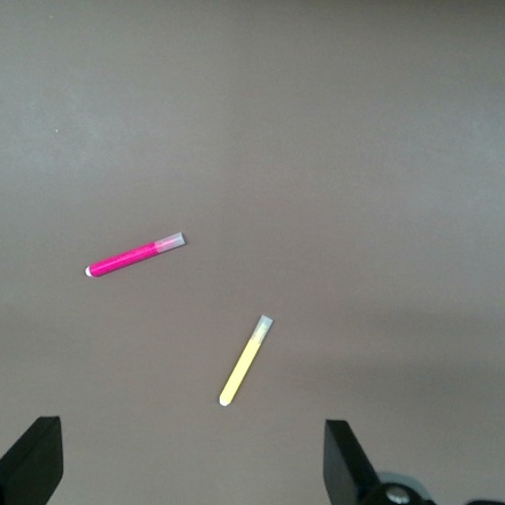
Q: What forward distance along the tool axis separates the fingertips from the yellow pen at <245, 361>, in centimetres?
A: 40.9 centimetres
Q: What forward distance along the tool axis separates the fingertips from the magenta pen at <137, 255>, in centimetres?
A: 41.1 centimetres
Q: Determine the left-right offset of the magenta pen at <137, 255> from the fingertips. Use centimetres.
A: 10.0 centimetres left
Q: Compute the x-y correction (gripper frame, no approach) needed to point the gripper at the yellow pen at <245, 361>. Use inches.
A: 1.5 inches right, 4.4 inches down
